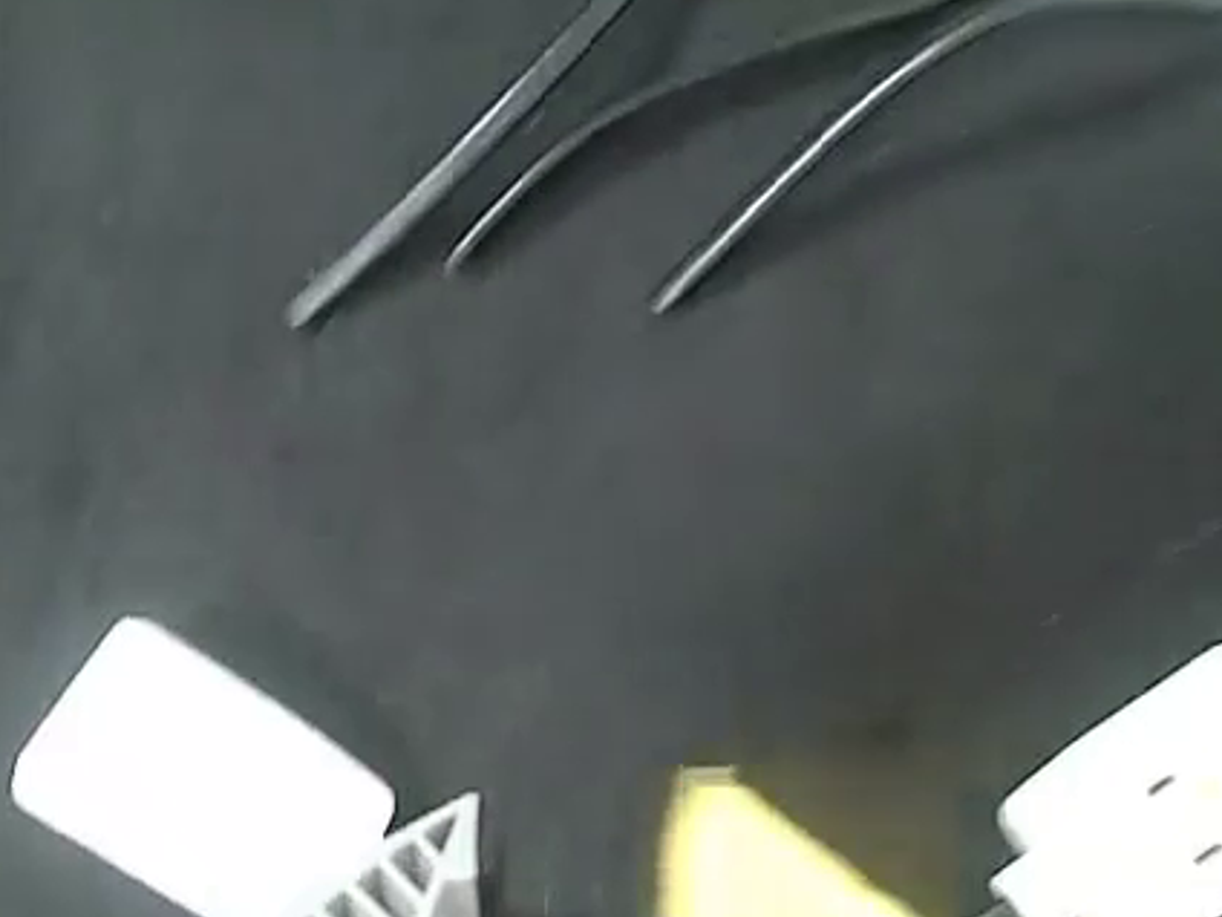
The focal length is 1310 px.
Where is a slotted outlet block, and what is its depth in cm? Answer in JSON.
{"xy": [1203, 794], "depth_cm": 18.8}
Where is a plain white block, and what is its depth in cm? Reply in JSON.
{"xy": [203, 774], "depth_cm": 19.8}
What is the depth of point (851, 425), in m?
0.214
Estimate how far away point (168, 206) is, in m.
0.215
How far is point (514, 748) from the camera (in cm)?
20.6
